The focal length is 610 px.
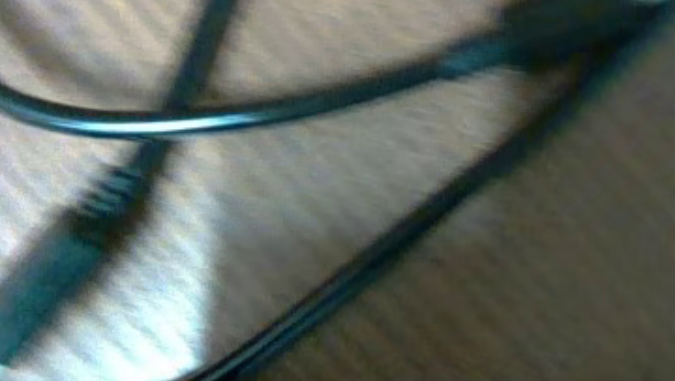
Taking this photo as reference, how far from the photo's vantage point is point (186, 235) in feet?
0.347

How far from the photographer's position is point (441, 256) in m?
0.099

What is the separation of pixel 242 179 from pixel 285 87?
17 mm

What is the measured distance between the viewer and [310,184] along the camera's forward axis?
0.103 m

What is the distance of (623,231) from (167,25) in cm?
8.4

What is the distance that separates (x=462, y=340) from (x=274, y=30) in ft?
0.198

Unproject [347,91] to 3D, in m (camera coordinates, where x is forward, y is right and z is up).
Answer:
(0.101, 0.002, 0.016)

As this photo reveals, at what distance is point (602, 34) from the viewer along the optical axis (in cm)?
9.5

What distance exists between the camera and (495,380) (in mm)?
96

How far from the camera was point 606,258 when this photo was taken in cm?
9.5

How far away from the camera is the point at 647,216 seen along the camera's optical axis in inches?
3.71

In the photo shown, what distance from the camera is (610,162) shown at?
0.315ft

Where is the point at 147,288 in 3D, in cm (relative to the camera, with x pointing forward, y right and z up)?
(10.6, -3.1, -1.6)

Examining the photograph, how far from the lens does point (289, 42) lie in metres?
0.105

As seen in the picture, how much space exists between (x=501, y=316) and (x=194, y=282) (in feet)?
0.167

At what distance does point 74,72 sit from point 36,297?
37 mm

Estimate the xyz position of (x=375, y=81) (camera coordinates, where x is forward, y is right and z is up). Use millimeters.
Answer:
(101, 7, 18)

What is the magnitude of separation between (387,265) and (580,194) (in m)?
0.034
